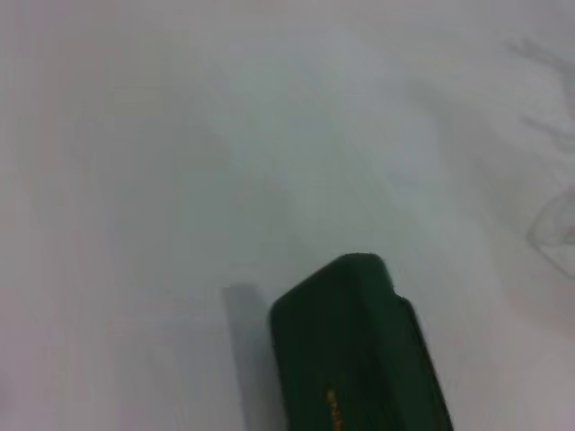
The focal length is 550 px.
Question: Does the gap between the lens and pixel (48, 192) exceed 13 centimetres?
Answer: yes

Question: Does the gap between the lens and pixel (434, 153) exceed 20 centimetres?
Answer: yes

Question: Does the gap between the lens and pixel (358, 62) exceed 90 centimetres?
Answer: no

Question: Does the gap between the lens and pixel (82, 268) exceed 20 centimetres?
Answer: yes

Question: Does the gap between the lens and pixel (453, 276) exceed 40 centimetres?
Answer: no

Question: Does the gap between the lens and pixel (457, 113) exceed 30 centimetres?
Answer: yes

